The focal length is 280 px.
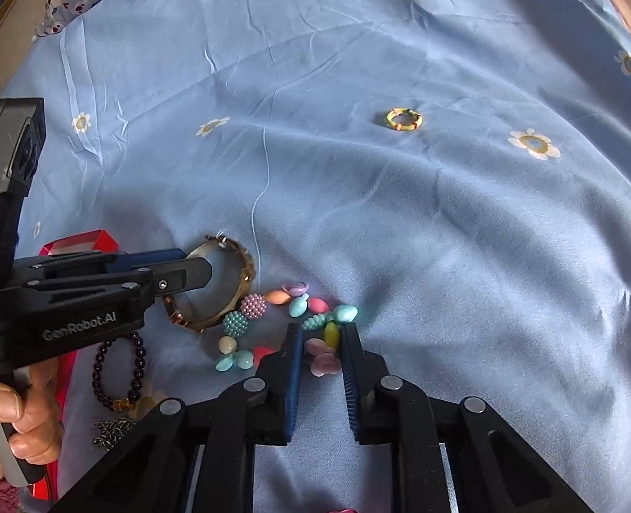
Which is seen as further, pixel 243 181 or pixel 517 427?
pixel 243 181

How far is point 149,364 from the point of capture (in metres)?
0.143

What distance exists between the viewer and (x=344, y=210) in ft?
0.498

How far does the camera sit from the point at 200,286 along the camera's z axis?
155mm

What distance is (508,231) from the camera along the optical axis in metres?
0.110

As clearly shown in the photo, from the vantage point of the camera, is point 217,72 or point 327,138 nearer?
point 327,138

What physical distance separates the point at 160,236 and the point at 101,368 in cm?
11.9

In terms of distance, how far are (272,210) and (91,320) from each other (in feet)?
0.394

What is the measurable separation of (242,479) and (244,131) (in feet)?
0.884

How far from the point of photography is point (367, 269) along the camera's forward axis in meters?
0.128

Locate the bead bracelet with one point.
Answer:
[264, 306]

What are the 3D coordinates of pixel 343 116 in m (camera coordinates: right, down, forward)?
(0.025, -0.125, 0.224)

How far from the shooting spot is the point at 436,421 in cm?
6.3

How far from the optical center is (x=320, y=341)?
0.382 feet

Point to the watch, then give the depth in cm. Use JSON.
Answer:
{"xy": [241, 266], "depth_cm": 15.5}

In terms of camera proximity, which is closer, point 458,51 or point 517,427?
point 517,427

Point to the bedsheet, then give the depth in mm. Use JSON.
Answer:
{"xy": [448, 231], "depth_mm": 125}

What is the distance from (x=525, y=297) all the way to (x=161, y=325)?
0.205 meters

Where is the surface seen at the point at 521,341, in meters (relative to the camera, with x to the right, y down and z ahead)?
(0.085, 0.035, 0.087)

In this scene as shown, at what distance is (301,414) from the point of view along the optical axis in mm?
102
